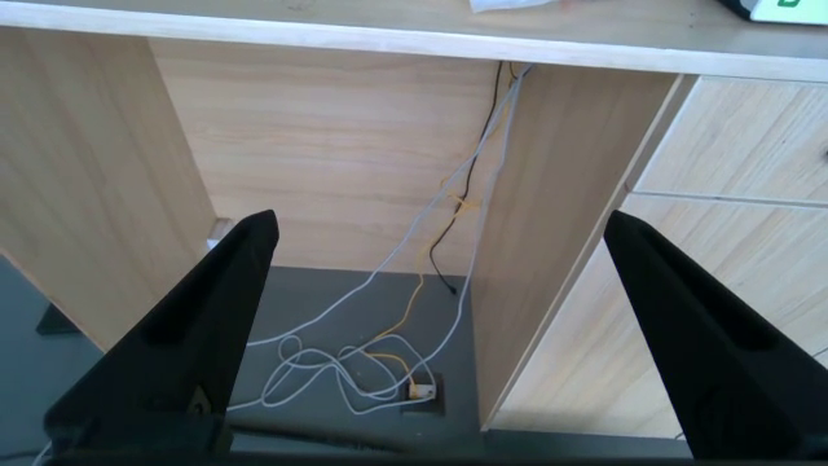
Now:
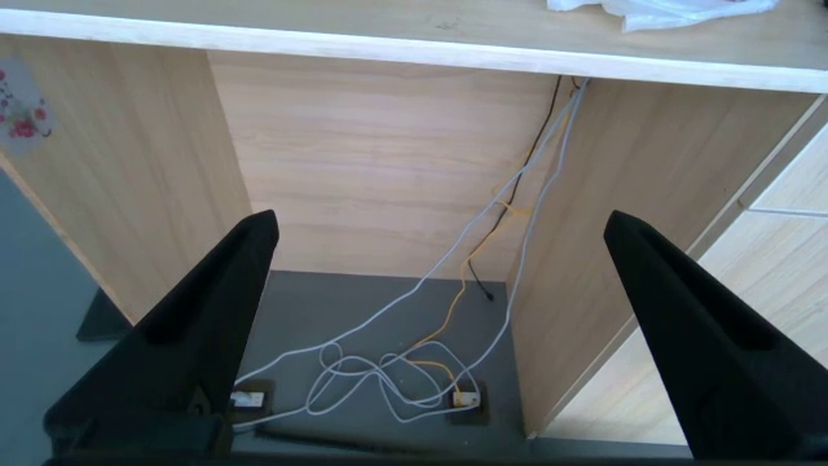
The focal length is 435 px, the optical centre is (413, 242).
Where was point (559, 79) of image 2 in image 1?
[499, 69]
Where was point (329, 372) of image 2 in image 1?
[286, 364]
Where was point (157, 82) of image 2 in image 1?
[87, 73]
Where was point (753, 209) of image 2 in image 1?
[637, 191]
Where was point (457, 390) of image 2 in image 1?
[412, 382]
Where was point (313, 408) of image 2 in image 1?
[269, 400]
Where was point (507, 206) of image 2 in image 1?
[460, 199]
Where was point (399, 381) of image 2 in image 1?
[356, 373]
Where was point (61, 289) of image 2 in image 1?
[25, 282]
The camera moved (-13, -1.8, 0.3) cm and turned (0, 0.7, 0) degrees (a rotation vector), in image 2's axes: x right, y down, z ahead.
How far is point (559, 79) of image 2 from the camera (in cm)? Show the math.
In image 1: (499, 69)
Lens distortion: small
Corrected for the turn = (499, 69) rotated by (0, -0.7, 0) degrees = (493, 69)
Parallax in x = 493 - 559 = -66 px
Pixels from centre = 493 - 413 = 80 px
Depth = (focal length * move right - pixels from centre * move ahead) / parallax = (435 * (-13) - 80 * 0.3) / (-66) = (-5655 - 24) / (-66) = -5679 / (-66) = 86.0 cm
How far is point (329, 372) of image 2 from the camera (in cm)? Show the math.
In image 1: (286, 364)
Lens distortion: small
Corrected for the turn = (286, 364) rotated by (0, -0.7, 0) degrees = (280, 364)
Parallax in x = 280 - 329 = -49 px
Pixels from centre = 280 - 413 = -133 px
Depth = (focal length * move right - pixels from centre * move ahead) / parallax = (435 * (-13) - (-133) * 0.3) / (-49) = (-5655 - (-39.9)) / (-49) = -5615.1 / (-49) = 114.6 cm
